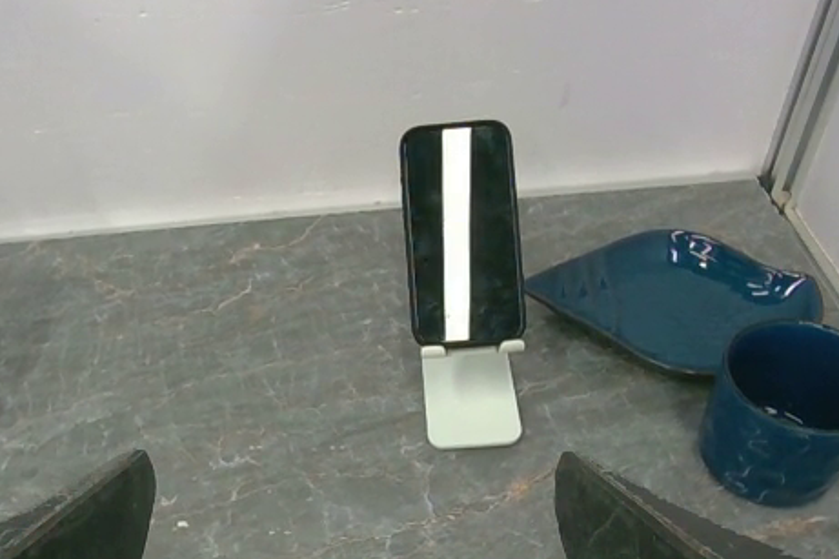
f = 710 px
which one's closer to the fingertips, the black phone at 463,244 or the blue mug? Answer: The black phone.
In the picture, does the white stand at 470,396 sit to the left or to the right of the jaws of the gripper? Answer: Right.
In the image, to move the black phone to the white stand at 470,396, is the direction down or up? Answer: Down.
